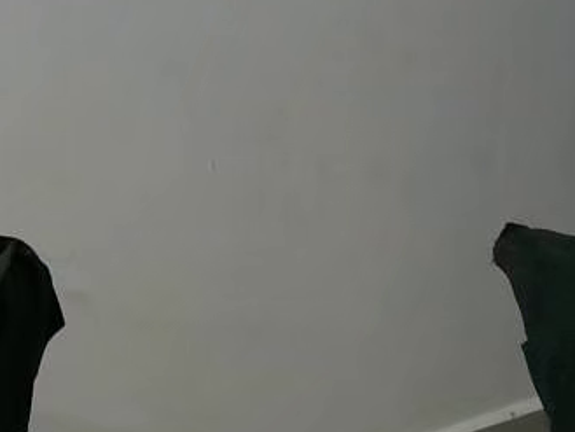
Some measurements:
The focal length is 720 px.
**How much extra distance from the camera does pixel (226, 394) have compared with pixel (245, 53)? A rough figure will do. Use a full sentence.**
In this image, pixel (226, 394) is behind pixel (245, 53) by roughly 227 mm.

**Depth estimate for pixel (149, 380), please. A rough figure will do. Use a full sentence.**
In this image, the depth of pixel (149, 380) is roughly 799 mm.

**hey which is further back, pixel (4, 411) or pixel (366, 270)
Use a full sentence.**
Of pixel (4, 411) and pixel (366, 270), the one farther from the camera is pixel (366, 270).

